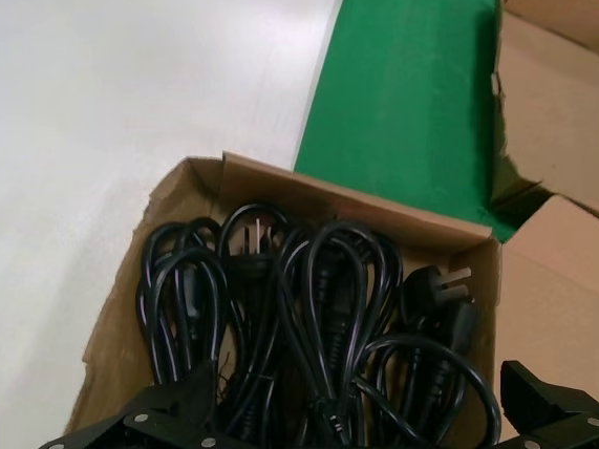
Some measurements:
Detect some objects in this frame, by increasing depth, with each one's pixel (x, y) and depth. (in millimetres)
brown cardboard box: [115, 357]; 207 mm
black power cord: [306, 336]; 214 mm

